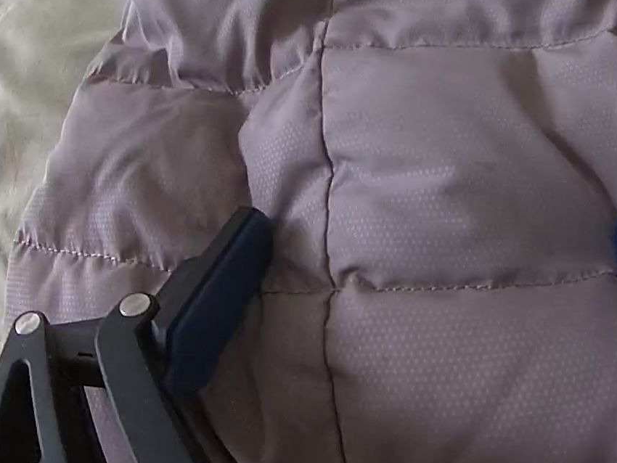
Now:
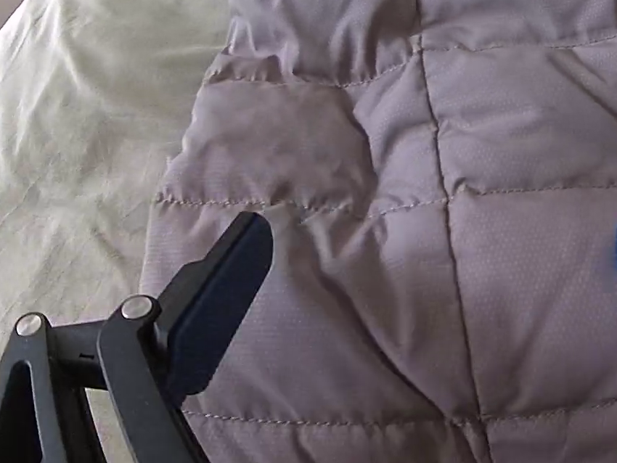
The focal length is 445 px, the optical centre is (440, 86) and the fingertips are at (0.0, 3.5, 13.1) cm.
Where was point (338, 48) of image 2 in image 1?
[226, 42]
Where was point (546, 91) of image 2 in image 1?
[485, 124]
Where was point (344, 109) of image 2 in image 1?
[224, 131]
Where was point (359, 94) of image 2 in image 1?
[251, 108]
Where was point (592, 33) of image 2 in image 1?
[560, 31]
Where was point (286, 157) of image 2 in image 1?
[143, 196]
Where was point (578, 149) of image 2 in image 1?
[520, 222]
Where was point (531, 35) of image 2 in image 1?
[476, 26]
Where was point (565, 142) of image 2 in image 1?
[503, 210]
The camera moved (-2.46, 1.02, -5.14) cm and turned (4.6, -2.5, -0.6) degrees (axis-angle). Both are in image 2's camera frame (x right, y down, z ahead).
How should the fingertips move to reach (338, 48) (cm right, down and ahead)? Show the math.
Match in image 1: (226, 42)
Lens distortion: too large to triangulate
Depth ~ 19.8 cm
Right of the camera = (x - centre x) * depth / focal length = (338 - 440) * 19.8 / 445 = -4.5 cm
Down from the camera = (y - centre y) * depth / focal length = (48 - 86) * 19.8 / 445 = -1.7 cm
From the fingertips = (right, down, depth) - fingertips = (-4.5, -1.7, 19.8) - (0.0, 3.5, 13.1) = (-4.5, -5.2, 6.7) cm
Between the fingers? no
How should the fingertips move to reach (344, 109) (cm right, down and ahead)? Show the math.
Match in image 1: (224, 131)
Lens distortion: too large to triangulate
Depth ~ 18.3 cm
Right of the camera = (x - centre x) * depth / focal length = (344 - 440) * 18.3 / 445 = -3.9 cm
Down from the camera = (y - centre y) * depth / focal length = (109 - 86) * 18.3 / 445 = 0.9 cm
From the fingertips = (right, down, depth) - fingertips = (-3.9, 0.9, 18.3) - (0.0, 3.5, 13.1) = (-3.9, -2.6, 5.2) cm
Between the fingers? no
